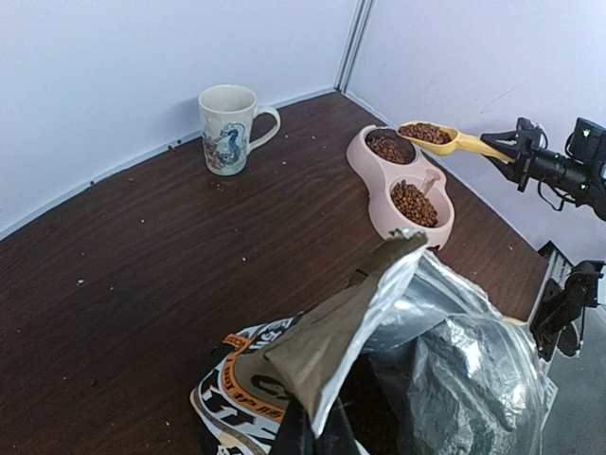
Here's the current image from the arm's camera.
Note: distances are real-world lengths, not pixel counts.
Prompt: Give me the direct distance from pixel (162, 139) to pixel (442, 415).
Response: 62.9cm

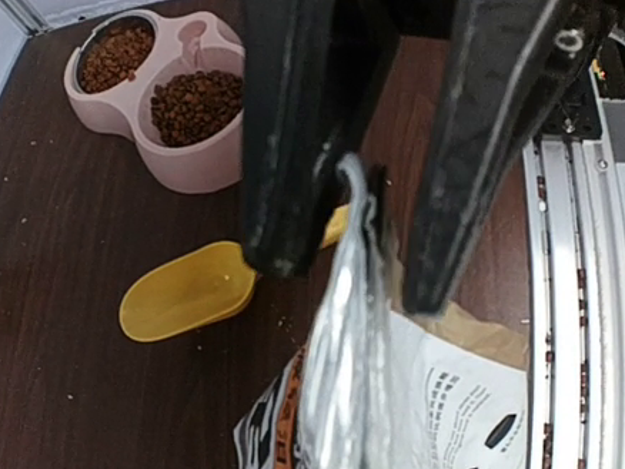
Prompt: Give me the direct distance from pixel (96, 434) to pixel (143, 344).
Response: 10.0cm

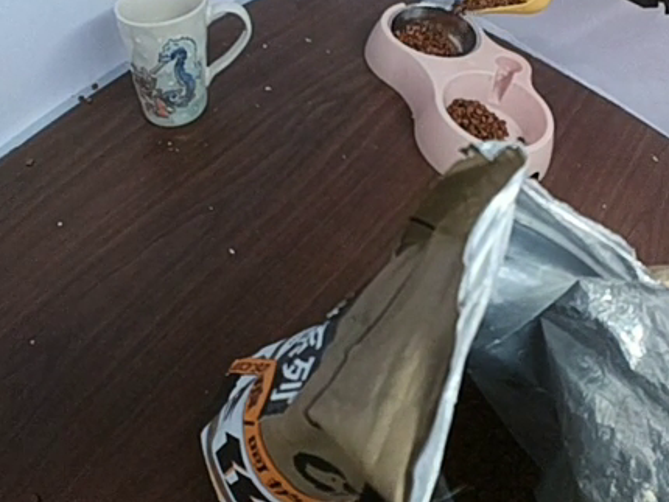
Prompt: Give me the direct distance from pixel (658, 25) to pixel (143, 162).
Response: 68.7cm

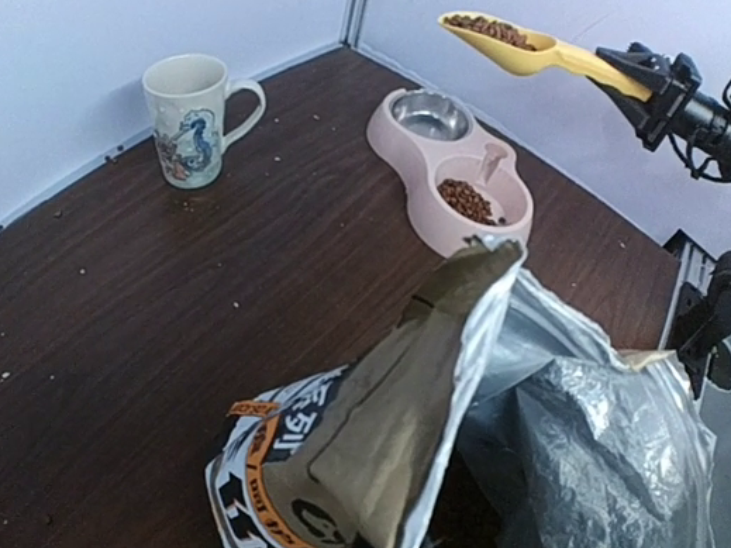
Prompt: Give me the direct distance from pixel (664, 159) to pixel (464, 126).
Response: 33.4cm

